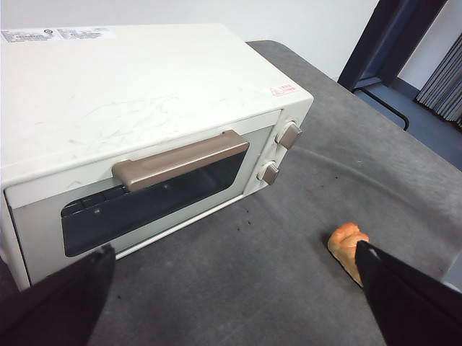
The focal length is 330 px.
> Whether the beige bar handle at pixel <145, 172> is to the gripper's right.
No.
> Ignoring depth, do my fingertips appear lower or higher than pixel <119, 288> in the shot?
Higher.
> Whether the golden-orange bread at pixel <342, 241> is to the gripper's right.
Yes.
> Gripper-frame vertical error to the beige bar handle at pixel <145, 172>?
Down: 0.02 m.
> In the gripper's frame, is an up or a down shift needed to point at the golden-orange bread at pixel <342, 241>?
Down.
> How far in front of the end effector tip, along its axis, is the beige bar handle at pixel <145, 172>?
Approx. 0.14 m.
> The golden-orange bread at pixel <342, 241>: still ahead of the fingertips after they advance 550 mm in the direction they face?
No.
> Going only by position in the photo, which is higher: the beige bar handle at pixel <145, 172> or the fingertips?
The beige bar handle at pixel <145, 172>.
